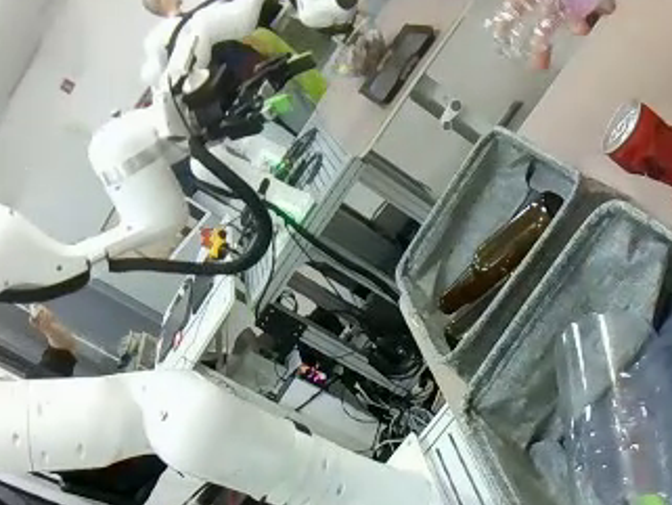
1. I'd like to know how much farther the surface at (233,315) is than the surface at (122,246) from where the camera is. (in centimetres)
129.0
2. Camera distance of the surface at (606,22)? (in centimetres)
95.8
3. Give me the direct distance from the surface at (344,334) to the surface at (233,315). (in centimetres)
43.4
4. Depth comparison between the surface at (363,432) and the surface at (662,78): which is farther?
surface at (363,432)
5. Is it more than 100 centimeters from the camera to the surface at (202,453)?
no
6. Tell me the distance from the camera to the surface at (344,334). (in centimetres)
258.5
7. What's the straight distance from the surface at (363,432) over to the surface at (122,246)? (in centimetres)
163.7
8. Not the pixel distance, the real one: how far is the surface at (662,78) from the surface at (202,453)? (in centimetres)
67.4
